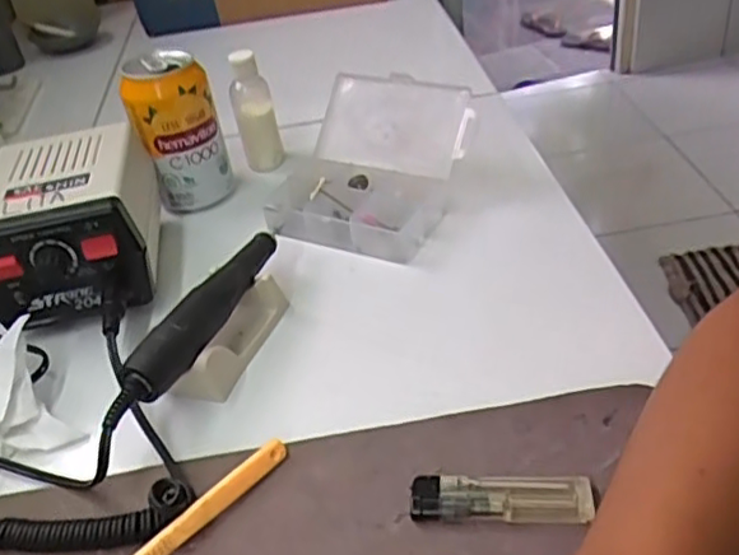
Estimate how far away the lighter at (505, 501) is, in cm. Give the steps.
Edge pixels: (410, 497), (599, 499)
Actual size ≈ 8.8 cm
Size in the image = √((599 − 410)² + (499 − 497)²) = 189 px
Focal length ≈ 740 px
Depth = focal length × actual size / size in the image = 740 × 8.8 / 189 = 34.5 cm
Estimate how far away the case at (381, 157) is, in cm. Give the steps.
Edge pixels: (395, 74), (344, 251)
Actual size ≈ 13.6 cm
Size in the image = √((395 − 344)² + (251 − 74)²) = 184 px
Depth = focal length × actual size / size in the image = 740 × 13.6 / 184 = 54.7 cm
